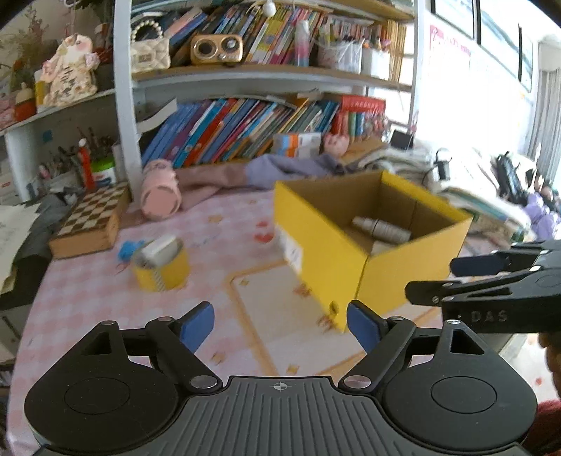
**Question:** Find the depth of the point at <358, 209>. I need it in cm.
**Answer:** Looking through the camera, the point at <358, 209> is about 50.5 centimetres away.

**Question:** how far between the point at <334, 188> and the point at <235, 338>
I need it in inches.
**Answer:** The estimated distance from the point at <235, 338> to the point at <334, 188> is 11.9 inches.

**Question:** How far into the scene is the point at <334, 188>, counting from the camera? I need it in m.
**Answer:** The point at <334, 188> appears at a camera distance of 0.454 metres.

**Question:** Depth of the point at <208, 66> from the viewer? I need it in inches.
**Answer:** From the viewpoint of this photo, the point at <208, 66> is 20.7 inches away.

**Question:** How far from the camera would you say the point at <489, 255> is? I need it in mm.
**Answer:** The z-distance from the camera to the point at <489, 255> is 173 millimetres.

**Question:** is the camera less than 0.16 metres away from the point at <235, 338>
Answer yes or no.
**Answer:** no

